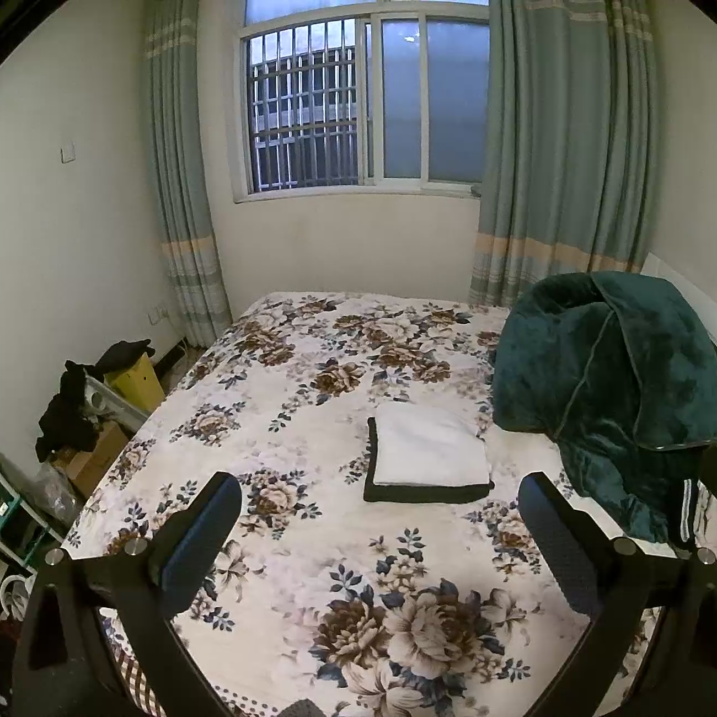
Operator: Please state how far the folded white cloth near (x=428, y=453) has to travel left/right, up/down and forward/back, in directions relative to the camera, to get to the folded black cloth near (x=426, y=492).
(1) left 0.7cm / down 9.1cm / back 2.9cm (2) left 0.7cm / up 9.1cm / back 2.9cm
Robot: (1) left 0.7cm / down 9.1cm / back 2.9cm
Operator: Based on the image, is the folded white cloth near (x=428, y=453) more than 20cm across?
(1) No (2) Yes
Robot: (2) Yes
